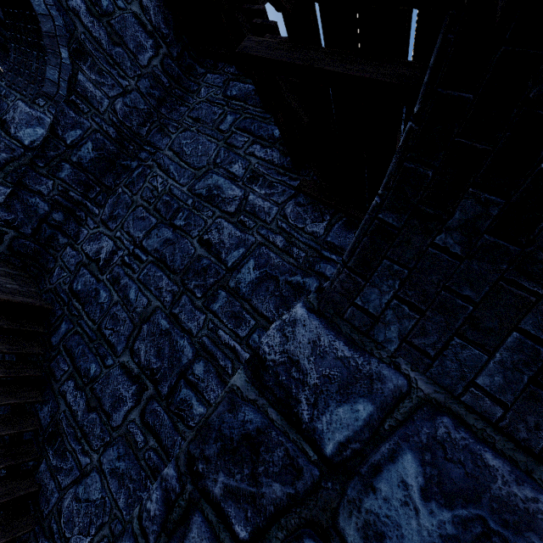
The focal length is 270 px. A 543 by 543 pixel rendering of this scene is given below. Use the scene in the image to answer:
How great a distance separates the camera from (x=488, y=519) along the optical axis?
1170 millimetres

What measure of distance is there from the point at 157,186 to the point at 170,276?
1984 mm

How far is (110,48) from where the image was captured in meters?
4.91

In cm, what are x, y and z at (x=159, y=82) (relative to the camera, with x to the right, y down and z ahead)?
(-236, -399, 574)

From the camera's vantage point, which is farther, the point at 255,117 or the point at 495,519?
the point at 255,117

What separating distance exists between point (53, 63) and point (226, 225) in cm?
389

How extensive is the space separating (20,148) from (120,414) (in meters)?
4.63

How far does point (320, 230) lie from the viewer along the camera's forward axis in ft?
12.1

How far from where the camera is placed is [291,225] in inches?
153

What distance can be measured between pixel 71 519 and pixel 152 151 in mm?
6120

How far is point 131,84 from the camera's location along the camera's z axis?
5410 mm

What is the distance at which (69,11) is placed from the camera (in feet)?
14.2

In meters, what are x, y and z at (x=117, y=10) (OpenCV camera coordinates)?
(-2.68, -4.53, 4.72)

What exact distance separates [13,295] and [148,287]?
2.29m

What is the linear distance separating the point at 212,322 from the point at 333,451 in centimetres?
265

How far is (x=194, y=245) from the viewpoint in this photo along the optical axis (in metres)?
4.39

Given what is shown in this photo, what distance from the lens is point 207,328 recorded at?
150 inches

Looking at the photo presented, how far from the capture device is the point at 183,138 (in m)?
5.39

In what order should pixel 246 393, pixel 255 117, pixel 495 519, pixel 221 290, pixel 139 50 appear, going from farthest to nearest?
pixel 139 50, pixel 255 117, pixel 221 290, pixel 246 393, pixel 495 519

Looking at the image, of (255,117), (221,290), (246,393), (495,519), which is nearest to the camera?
(495,519)

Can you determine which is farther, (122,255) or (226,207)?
(122,255)

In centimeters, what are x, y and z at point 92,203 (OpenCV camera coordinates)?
(-378, -144, 571)
